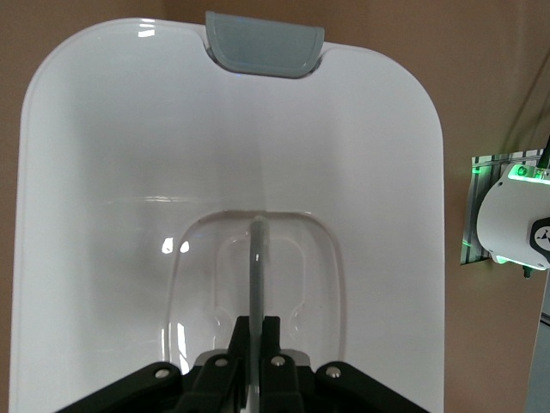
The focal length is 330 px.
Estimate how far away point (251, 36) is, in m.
0.182
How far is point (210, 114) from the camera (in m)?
0.186
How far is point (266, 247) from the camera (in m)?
0.198
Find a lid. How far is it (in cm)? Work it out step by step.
Location: (130, 172)
Edge pixels: (15, 215), (443, 215)
Size in the image = 443 − 15 = 428 px
Physical size ≈ 23.7 cm
Depth = focal length × physical size / size in the image = 330 × 23.7 / 428 = 18.3 cm
